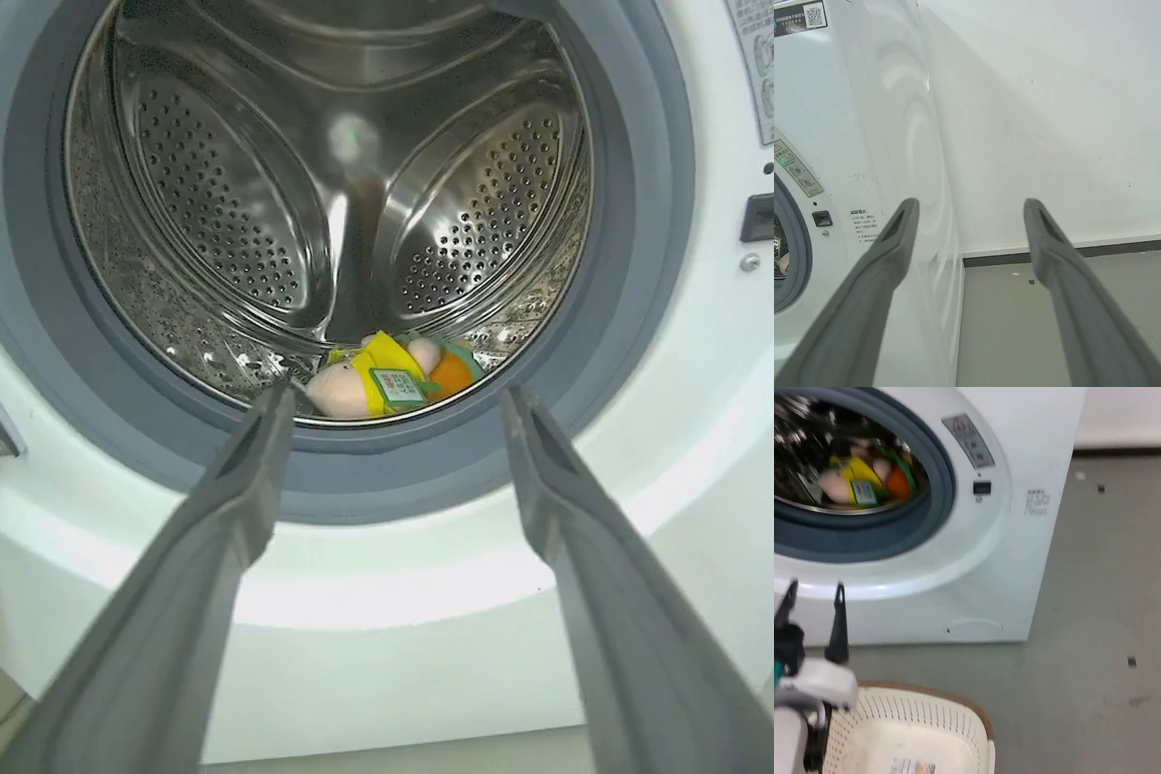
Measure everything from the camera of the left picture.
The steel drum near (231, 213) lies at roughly 61 centimeters from the camera.
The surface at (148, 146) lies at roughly 57 centimeters from the camera.
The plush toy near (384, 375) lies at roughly 46 centimeters from the camera.
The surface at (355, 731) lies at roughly 47 centimeters from the camera.
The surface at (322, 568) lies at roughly 37 centimeters from the camera.
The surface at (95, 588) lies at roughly 35 centimeters from the camera.
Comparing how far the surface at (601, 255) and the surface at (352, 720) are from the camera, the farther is the surface at (352, 720).
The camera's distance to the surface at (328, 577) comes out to 38 centimeters.
